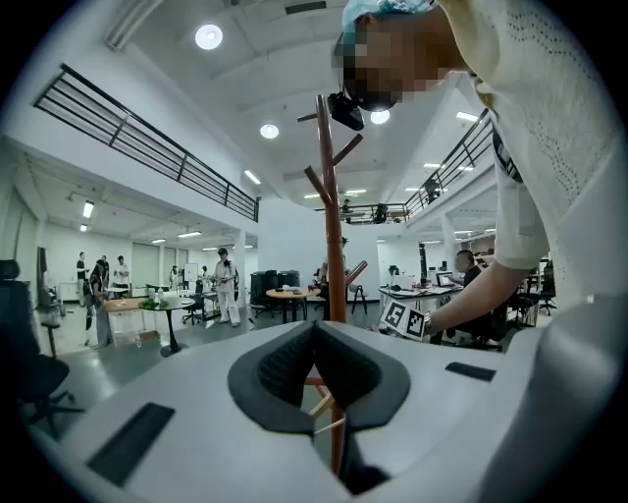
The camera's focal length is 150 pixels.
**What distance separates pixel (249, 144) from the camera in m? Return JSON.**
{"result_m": 4.99}

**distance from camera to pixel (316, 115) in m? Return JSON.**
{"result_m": 0.40}

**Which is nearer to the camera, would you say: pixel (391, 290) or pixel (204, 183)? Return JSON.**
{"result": "pixel (391, 290)"}

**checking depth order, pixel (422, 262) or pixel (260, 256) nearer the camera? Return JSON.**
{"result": "pixel (260, 256)"}

